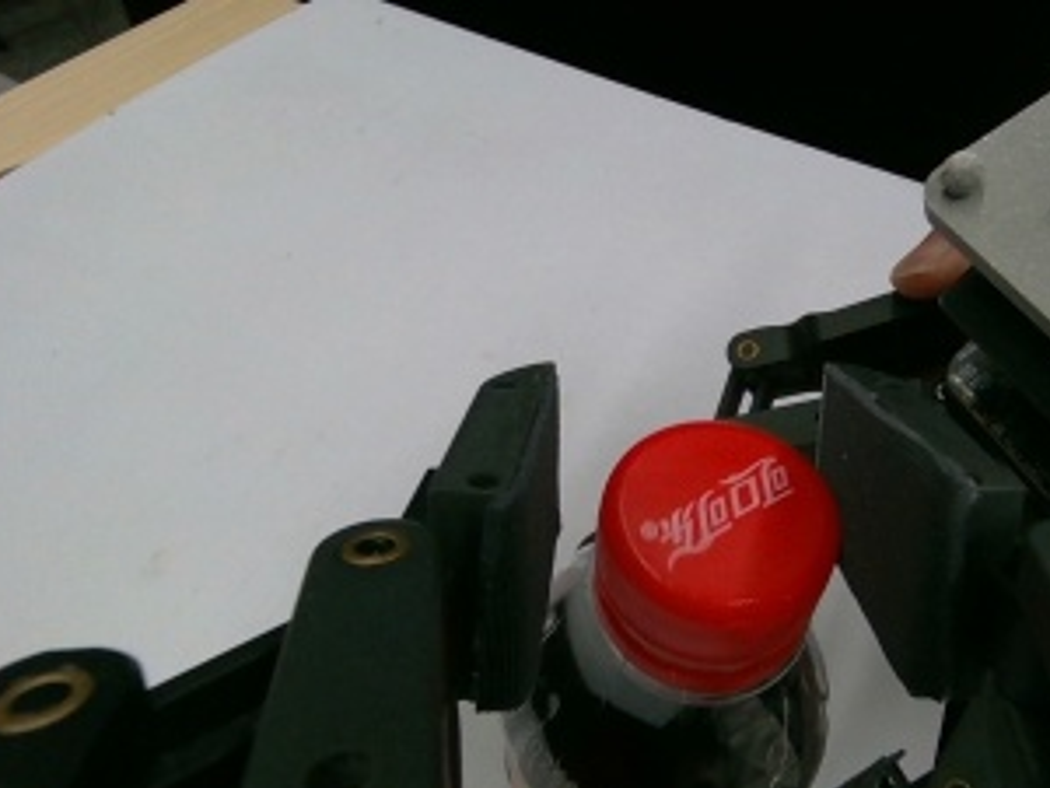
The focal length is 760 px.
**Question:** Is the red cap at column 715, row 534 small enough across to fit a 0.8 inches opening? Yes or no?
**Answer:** No.

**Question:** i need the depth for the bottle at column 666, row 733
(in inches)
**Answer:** 5

